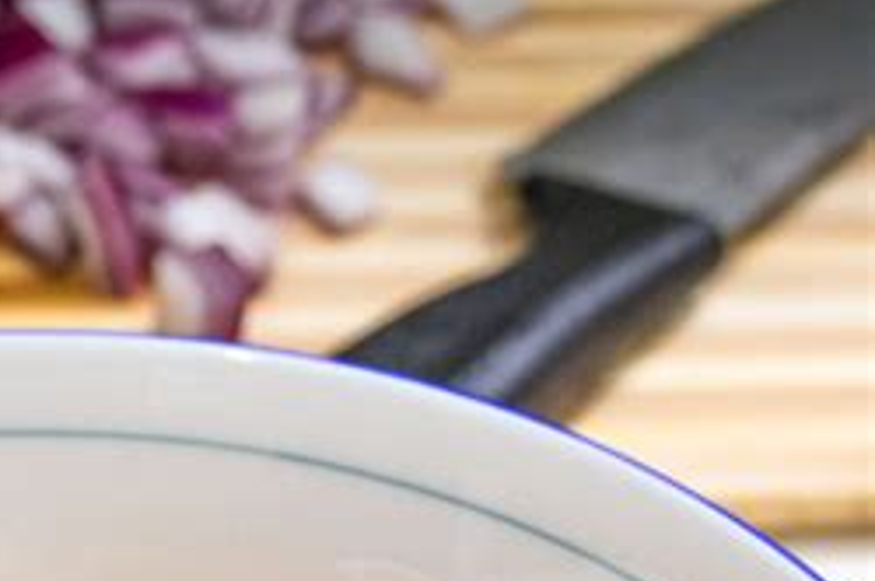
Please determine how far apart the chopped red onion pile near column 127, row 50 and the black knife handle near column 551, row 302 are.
Best guess: 18.5 cm.

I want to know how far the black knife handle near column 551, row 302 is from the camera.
Looks like 82.0 cm.

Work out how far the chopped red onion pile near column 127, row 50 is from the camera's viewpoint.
About 98.4 cm from the camera.

